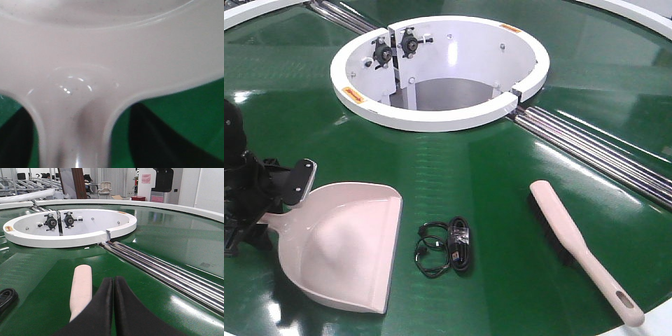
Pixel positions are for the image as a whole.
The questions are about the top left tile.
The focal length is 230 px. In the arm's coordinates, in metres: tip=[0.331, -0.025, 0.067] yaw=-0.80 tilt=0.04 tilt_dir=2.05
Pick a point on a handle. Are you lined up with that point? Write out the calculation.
Handle: pixel (73, 148)
Going straight down, the gripper lands at: (82, 120)
Gap right in the picture ≈ -0.004 m
Gap up in the picture ≈ 0.005 m, ignoring height (the point only appears below the landing spot because of the viewpoint)
Picture right, in the arm's axes = (cos(yaw), sin(yaw)) = (cos(-0.80), sin(-0.80)) = (0.697, -0.717)
Picture up, in the arm's axes = (-sin(yaw), cos(yaw)) = (0.717, 0.697)
Move = gap right × picture right + gap up × picture up = -0.004 × (0.697, -0.717) + 0.005 × (0.717, 0.697) = (0.001, 0.006) m
Target = tip + move = (0.331, -0.025) + (0.001, 0.006) = (0.332, -0.019) m
Length of the move = √(0.001² + 0.006²) = 0.006 m
Lined up (within 0.02 m)? 0.006 < 0.02, so yes
